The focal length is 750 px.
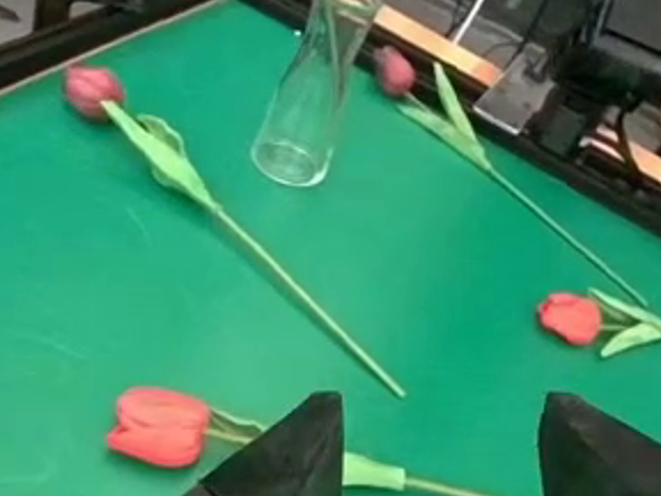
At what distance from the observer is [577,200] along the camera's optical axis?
27.14 inches

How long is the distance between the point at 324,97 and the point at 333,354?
0.623 ft

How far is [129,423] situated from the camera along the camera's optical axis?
0.35m

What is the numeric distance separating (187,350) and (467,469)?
0.17 m

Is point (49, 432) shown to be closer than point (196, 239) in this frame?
Yes

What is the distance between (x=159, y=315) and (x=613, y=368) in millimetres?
322

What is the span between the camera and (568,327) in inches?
20.65

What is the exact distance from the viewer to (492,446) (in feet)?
1.42

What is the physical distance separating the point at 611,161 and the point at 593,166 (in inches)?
0.76

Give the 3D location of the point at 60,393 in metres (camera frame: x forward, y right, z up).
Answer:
(0.370, -0.134, -0.073)

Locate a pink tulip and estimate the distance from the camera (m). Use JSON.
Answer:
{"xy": [159, 428], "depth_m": 0.351}

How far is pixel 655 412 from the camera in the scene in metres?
0.51

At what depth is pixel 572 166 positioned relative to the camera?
70.5 cm

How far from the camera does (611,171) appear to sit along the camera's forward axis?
2.370ft

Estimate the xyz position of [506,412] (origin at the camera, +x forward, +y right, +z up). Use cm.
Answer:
(45.9, 11.1, -10.4)

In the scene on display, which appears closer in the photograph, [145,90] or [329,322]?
[329,322]

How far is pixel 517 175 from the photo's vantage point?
0.69 m

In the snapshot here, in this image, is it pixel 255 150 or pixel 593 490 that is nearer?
pixel 593 490
